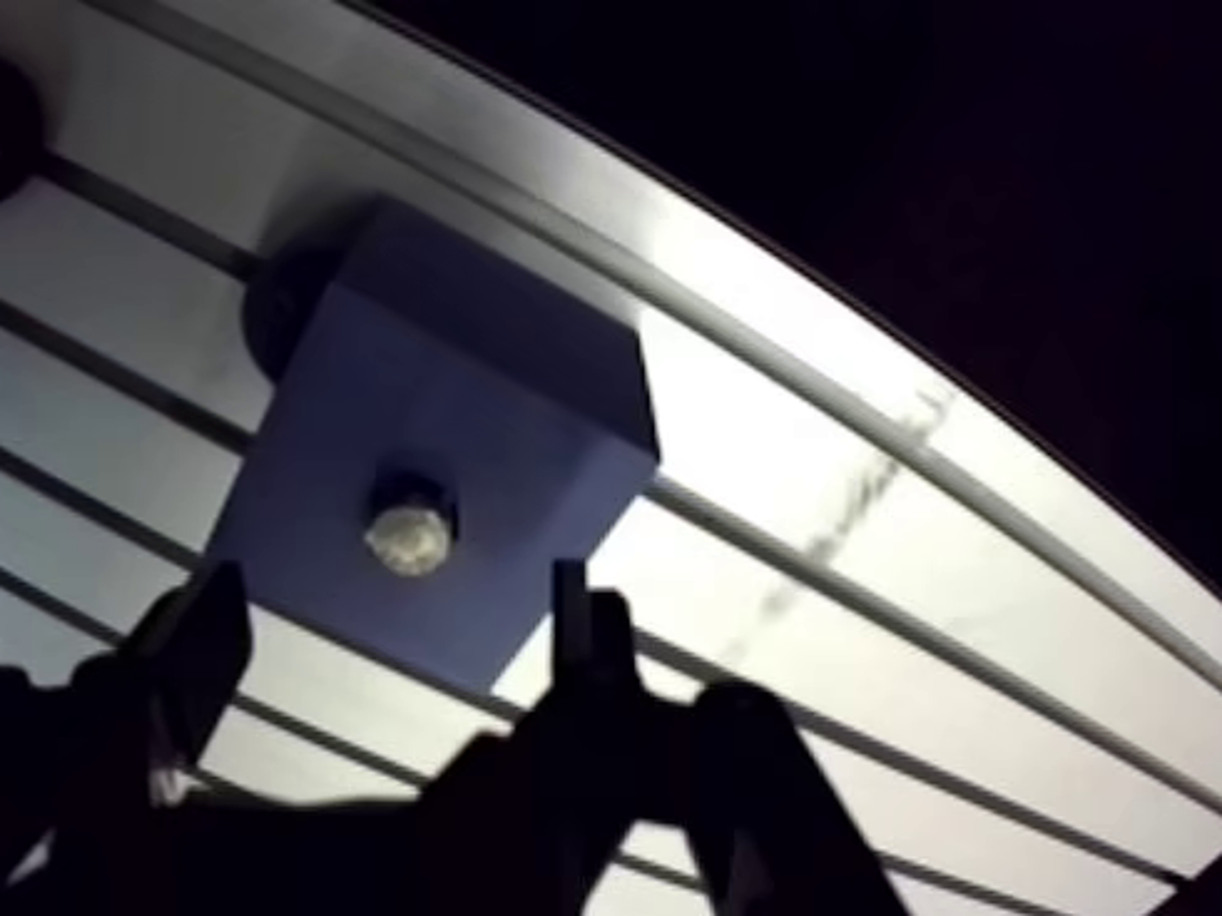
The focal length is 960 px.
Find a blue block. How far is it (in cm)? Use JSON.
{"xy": [461, 382], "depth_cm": 18.1}
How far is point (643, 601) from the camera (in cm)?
29.4
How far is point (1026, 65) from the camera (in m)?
0.212
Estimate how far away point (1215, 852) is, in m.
0.383
